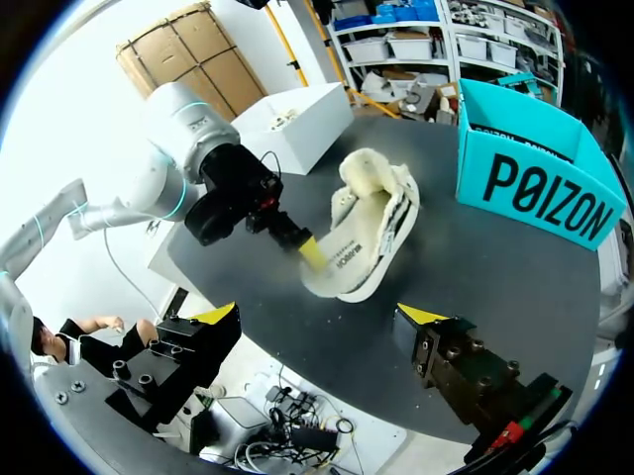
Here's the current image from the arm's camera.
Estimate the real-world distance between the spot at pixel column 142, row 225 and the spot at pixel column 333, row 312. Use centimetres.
156.8 cm

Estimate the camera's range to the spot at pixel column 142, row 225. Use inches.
45.0 in

